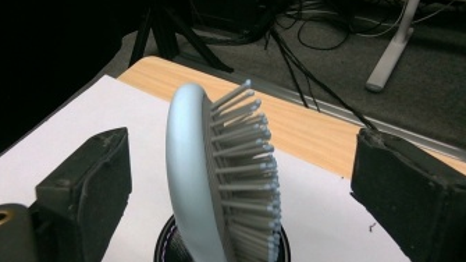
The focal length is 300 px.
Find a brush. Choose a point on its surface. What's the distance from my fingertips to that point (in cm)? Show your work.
Where the fingertips would meet: at (239, 144), depth ≈ 11.2 cm
Brush: at (220, 159), depth ≈ 10.7 cm
Ahead = object depth − fingertip depth = 10.7 − 11.2 = -0.5 cm
Right of the fingertips ≈ -0.7 cm
Down from the fingertips ≈ 0.5 cm
Straight-line distance = √(ahead² + right² + down²) = √((-0.5)² + (-0.7)² + 0.5²) = 1.0 cm
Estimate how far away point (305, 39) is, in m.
1.58
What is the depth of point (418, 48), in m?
1.43
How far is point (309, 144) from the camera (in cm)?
38.9
